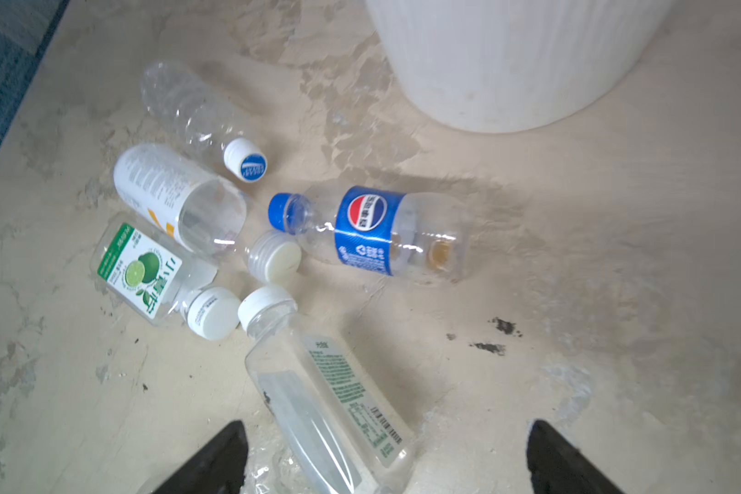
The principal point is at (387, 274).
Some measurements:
Please provide the camera-relative position of the green-printed label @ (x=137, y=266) as an (x, y, z) triple in inches, using the convention x forward, y left, z up.
(11.0, 8.9, 0.2)
